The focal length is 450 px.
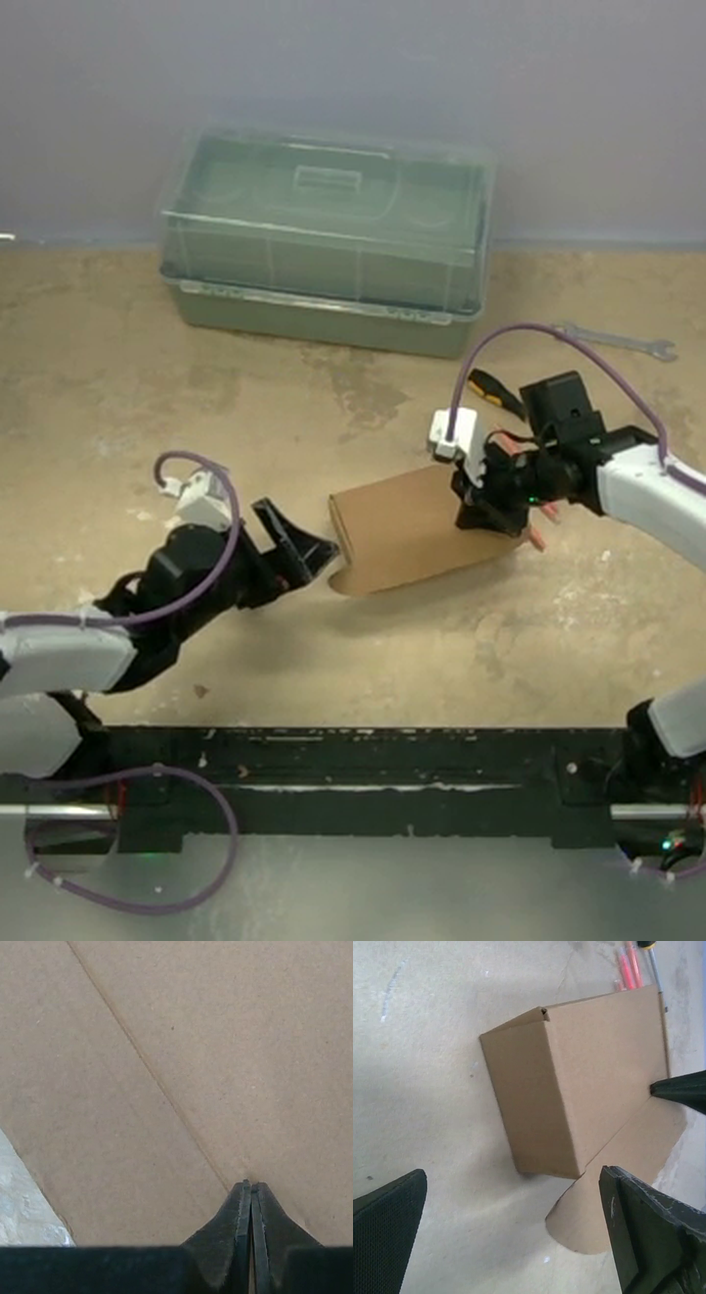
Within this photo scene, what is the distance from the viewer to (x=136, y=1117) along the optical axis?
0.156 metres

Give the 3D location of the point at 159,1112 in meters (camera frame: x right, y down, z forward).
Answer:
(-0.005, -0.002, 0.155)

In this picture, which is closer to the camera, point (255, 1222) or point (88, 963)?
point (255, 1222)

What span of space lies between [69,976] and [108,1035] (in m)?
0.025

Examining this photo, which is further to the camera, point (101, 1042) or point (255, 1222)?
point (101, 1042)

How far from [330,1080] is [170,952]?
0.232 ft

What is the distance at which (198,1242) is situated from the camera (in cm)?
9.1

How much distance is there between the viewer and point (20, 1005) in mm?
162

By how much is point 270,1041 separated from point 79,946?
0.074 meters

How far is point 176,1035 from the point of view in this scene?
15.5 centimetres

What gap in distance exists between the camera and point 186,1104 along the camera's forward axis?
0.155 metres

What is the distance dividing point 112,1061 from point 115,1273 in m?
0.127

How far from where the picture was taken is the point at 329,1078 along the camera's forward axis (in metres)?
0.143

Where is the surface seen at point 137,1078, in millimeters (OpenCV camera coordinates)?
(-13, -13, 156)

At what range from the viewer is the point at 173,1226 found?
0.153 meters

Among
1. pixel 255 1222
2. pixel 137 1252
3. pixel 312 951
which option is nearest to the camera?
pixel 137 1252

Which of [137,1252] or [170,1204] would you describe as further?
[170,1204]

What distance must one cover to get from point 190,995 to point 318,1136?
65 millimetres

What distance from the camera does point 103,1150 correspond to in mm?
157

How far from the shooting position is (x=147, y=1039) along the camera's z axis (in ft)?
0.513

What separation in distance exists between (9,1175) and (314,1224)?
0.479ft

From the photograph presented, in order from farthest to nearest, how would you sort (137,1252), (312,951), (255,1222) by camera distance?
(312,951), (255,1222), (137,1252)

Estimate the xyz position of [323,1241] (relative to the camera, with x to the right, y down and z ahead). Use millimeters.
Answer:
(49, 42, 144)
